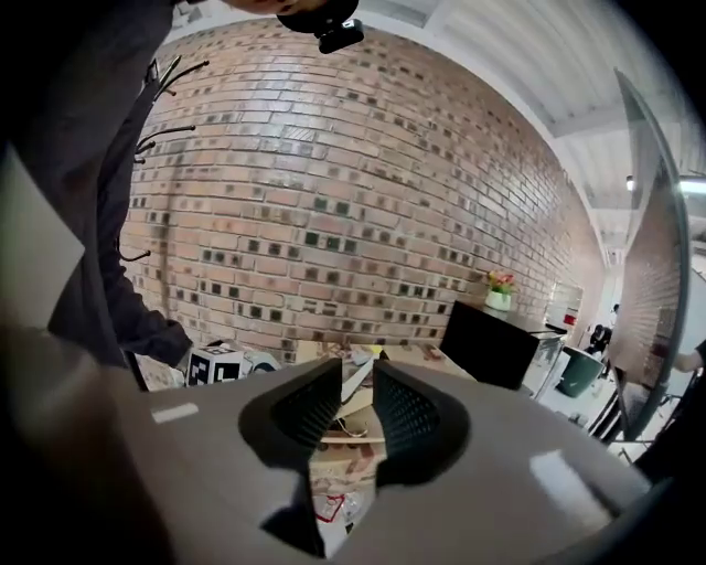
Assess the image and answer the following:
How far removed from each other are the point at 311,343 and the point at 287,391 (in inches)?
20.76

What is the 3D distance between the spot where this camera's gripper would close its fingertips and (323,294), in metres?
0.494

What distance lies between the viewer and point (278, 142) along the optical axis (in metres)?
0.452

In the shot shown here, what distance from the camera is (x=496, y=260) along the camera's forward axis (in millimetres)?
701

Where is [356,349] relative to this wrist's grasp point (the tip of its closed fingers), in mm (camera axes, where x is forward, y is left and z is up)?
(464, -7, -197)

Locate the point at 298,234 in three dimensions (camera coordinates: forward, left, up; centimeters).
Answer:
(53.2, 19.5, 15.0)

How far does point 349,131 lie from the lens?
48.3 centimetres

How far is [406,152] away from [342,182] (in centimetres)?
28.1

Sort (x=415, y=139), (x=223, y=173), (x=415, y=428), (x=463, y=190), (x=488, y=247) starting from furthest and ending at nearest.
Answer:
(x=488, y=247) → (x=463, y=190) → (x=415, y=139) → (x=223, y=173) → (x=415, y=428)

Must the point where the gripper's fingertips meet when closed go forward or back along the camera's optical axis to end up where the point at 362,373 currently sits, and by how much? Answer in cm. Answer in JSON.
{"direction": "forward", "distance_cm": 32.7}

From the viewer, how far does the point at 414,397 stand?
2.66 inches

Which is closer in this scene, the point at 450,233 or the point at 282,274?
the point at 282,274

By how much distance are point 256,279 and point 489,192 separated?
107.2cm

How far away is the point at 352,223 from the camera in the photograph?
0.555 meters

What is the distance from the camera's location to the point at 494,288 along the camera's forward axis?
65.2cm

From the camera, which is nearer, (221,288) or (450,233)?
(221,288)

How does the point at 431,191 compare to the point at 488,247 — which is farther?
the point at 488,247

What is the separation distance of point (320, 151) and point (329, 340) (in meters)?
0.692

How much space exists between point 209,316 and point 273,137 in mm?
710

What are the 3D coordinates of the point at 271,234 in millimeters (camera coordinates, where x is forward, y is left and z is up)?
(516, 285, 150)

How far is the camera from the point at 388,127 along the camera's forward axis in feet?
1.638

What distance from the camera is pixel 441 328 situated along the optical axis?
2.342 feet

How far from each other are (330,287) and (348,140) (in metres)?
0.531

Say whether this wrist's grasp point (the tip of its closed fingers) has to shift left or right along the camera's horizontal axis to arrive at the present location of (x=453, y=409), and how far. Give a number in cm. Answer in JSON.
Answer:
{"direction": "right", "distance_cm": 4.4}

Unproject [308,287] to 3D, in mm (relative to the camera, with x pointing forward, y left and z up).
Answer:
(573, 170, -29)

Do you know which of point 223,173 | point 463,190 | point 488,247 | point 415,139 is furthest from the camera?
point 488,247

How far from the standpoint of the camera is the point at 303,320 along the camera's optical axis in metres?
0.595
